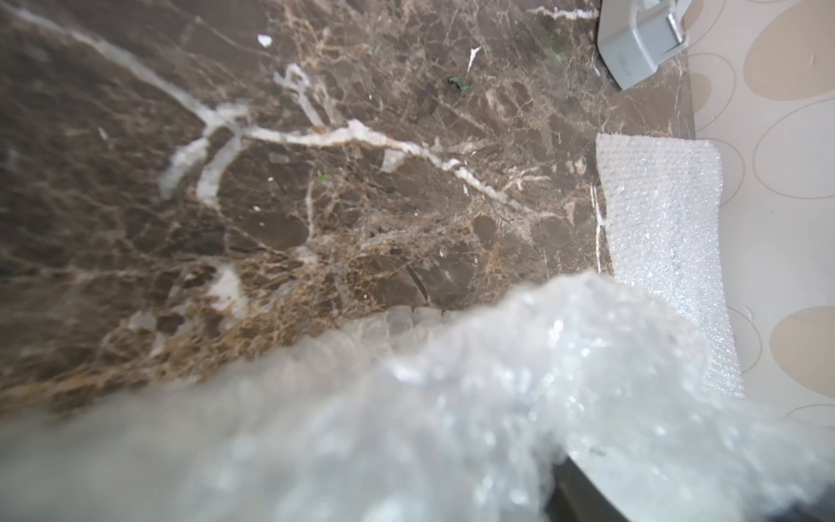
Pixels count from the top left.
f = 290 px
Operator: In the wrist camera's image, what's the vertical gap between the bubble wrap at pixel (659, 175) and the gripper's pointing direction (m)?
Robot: The bubble wrap at pixel (659, 175) is 0.032 m up.
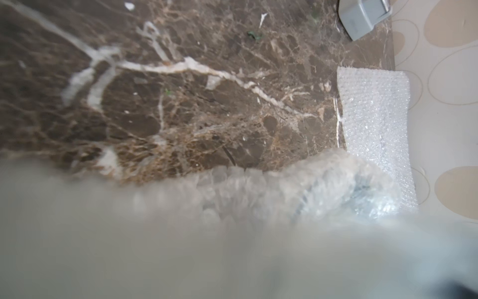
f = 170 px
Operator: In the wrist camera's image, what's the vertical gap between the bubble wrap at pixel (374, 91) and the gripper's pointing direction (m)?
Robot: The bubble wrap at pixel (374, 91) is 0.044 m up.
